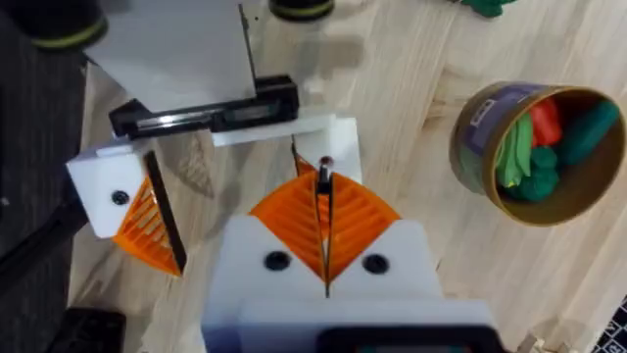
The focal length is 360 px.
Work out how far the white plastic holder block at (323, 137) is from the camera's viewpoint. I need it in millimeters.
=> 221 mm
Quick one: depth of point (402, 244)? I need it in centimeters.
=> 12.9 cm
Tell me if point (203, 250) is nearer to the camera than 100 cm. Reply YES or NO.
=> YES
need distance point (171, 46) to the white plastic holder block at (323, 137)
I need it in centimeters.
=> 11.0 cm
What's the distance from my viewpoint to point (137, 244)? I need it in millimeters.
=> 238 mm
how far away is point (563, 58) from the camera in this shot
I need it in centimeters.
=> 40.9 cm
